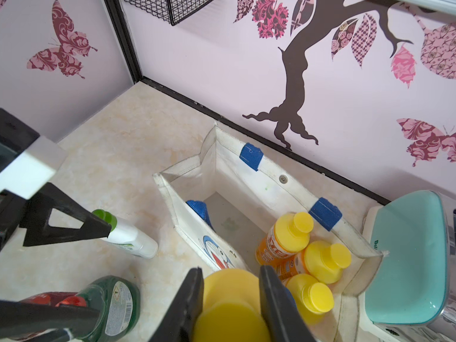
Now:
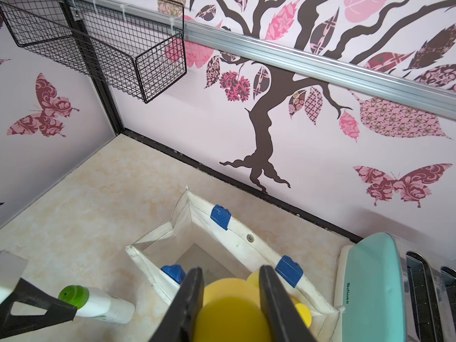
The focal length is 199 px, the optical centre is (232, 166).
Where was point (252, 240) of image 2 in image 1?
[285, 181]
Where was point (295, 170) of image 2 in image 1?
[327, 124]
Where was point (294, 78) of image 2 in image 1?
[345, 3]
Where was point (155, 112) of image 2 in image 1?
[176, 54]
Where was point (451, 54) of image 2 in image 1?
out of view
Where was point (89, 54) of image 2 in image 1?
out of view
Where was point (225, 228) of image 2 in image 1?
[255, 168]
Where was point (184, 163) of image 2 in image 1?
[205, 115]
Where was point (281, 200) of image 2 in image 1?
[306, 158]
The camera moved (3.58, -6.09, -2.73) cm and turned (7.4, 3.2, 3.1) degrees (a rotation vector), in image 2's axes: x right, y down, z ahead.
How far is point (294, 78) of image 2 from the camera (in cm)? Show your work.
Match in image 1: (345, 3)
Lens distortion: small, but non-square pixels can throw off triangulation
Depth ≈ 43.9 cm
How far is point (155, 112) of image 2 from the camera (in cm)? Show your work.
Match in image 1: (176, 54)
Lens distortion: small, but non-square pixels can throw off triangulation
Depth ≈ 69.6 cm
